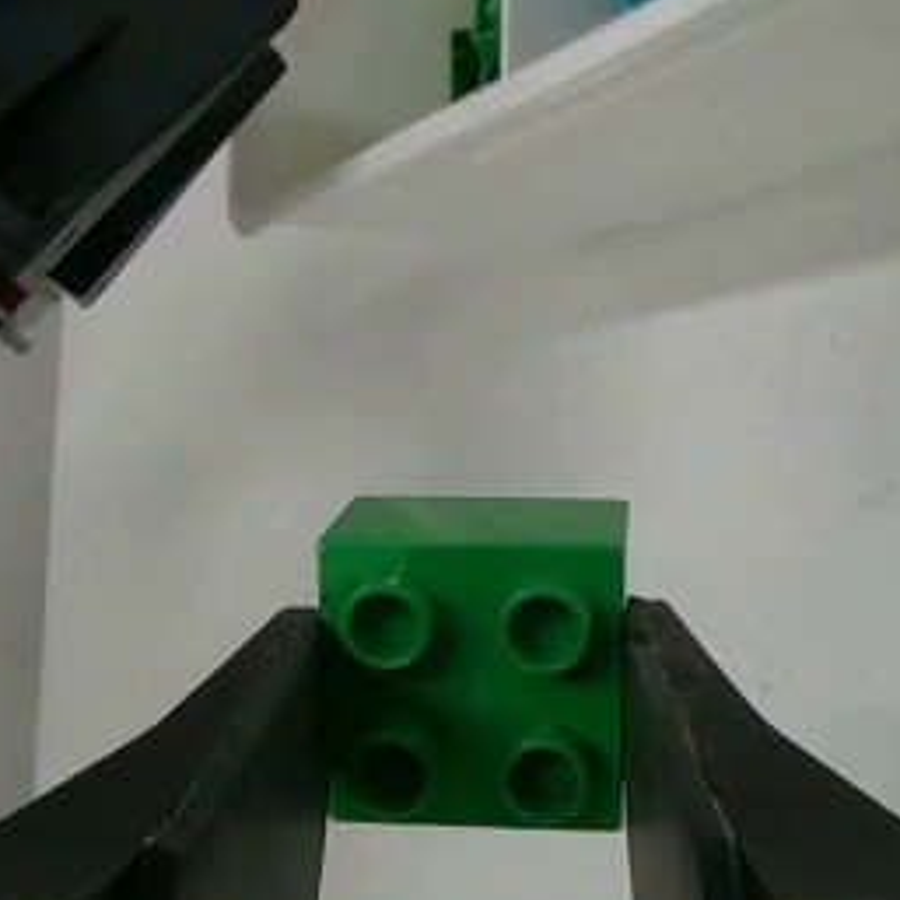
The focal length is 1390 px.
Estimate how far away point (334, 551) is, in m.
0.141
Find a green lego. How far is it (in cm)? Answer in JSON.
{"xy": [471, 611], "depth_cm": 13.9}
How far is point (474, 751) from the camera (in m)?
0.141
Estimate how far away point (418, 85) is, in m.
0.391
